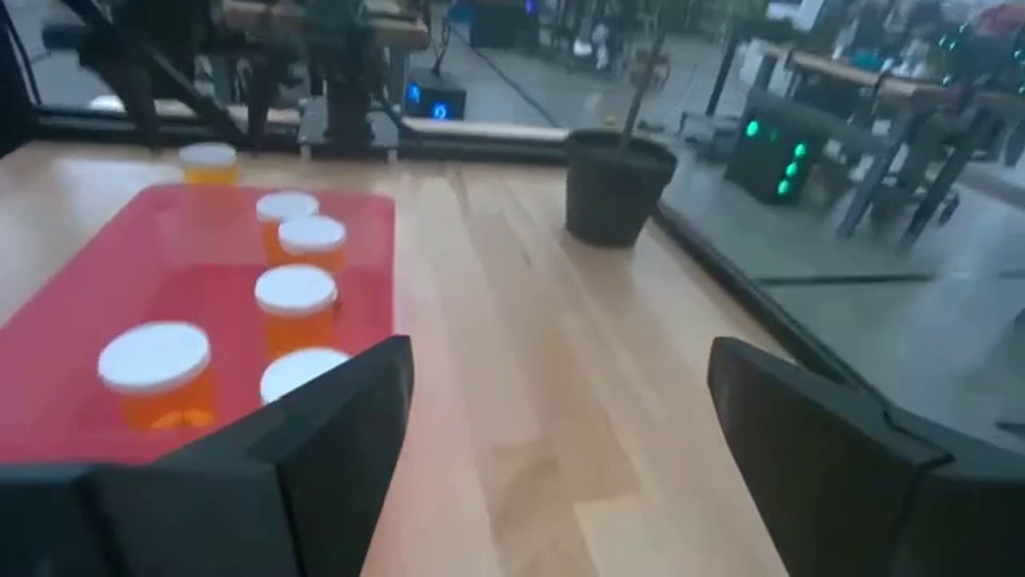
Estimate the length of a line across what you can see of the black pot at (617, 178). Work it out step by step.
Physical size ≈ 9.8 cm
Opposite edges: (567, 188), (663, 188)
Apparent size = 663 - 567 = 96 px
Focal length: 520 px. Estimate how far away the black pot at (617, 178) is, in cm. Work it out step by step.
Distance = focal length * physical size / apparent size = 520 * 9.8 / 96 = 53.1 cm
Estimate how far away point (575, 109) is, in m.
3.555
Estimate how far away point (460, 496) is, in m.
0.286
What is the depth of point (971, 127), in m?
2.851
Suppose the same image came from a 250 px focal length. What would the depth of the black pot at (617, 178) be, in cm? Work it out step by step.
Distance = focal length * physical size / apparent size = 250 * 9.8 / 96 = 25.5 cm
